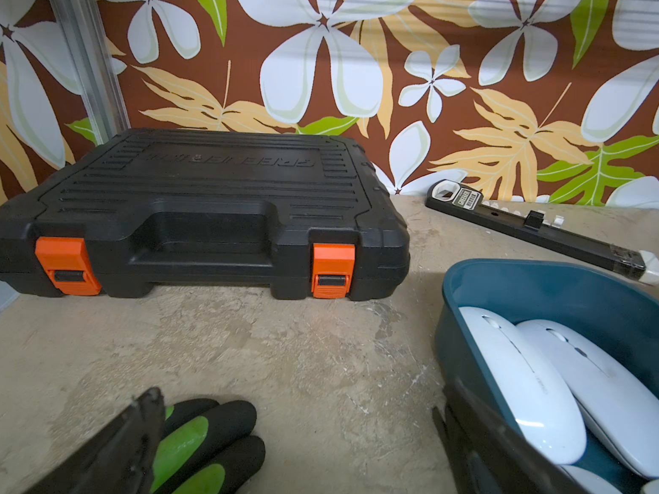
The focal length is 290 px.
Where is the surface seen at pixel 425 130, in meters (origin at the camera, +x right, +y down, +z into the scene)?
(0.153, -0.177, 0.471)

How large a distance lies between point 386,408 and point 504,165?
464 millimetres

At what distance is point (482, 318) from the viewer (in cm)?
24.3

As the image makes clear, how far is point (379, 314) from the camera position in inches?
10.98

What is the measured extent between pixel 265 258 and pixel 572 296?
0.844 feet

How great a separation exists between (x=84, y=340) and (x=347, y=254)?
229 mm

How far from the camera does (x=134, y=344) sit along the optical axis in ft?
0.74

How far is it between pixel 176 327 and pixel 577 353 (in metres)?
0.33

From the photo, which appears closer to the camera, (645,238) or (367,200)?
(367,200)

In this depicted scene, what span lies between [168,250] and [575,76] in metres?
0.59

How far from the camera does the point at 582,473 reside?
17.6 cm

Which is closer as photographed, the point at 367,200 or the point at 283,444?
the point at 283,444

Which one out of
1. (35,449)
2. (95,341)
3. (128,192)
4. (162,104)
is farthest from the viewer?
(162,104)

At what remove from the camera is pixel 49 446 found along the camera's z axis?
0.547 feet

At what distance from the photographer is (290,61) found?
404 mm

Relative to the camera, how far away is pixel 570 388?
8.64 inches

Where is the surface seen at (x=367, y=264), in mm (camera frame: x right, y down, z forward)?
(31, 14, 249)

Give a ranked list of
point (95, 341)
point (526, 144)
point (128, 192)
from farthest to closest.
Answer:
point (526, 144) > point (128, 192) > point (95, 341)

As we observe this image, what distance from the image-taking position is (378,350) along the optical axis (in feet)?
0.81

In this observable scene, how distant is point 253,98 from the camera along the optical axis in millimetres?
427

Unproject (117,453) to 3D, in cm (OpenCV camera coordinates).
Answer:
(-5.4, 4.9, 6.9)

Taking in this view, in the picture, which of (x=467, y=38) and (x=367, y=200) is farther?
(x=467, y=38)

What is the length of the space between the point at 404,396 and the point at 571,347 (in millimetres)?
139
